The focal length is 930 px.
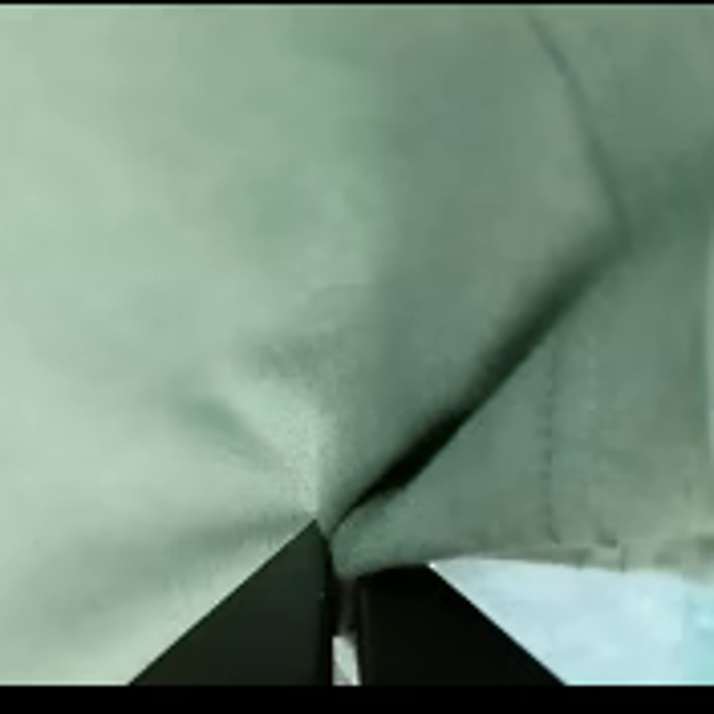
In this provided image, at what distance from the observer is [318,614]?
0.125 meters

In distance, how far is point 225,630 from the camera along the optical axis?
4.58 inches

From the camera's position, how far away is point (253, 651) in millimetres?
111

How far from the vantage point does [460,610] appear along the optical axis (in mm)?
124

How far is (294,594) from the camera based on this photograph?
0.128 meters
